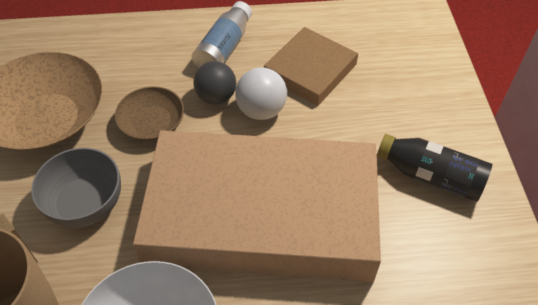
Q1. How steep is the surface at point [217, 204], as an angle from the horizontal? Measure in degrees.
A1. 0 deg

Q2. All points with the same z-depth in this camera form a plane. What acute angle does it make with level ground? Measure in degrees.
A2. 37 deg

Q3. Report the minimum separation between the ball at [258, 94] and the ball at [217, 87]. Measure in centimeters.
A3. 0.4 centimeters

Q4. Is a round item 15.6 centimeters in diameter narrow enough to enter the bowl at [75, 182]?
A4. no

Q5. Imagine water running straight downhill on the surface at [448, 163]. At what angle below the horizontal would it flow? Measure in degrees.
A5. 23 deg

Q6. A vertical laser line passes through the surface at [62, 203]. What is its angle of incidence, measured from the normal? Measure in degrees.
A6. 0 deg

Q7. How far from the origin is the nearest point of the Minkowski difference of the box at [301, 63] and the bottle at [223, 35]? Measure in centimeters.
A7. 5.4 centimeters

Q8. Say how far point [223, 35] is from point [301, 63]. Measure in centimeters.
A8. 11.5 centimeters

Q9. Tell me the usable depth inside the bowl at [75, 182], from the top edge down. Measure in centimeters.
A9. 3.7 centimeters

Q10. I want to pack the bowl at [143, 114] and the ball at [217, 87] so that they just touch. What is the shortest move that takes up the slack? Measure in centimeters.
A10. 2.1 centimeters

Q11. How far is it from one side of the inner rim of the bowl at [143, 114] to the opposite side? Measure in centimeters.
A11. 8.4 centimeters

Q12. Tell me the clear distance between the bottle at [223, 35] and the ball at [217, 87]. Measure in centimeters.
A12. 0.9 centimeters

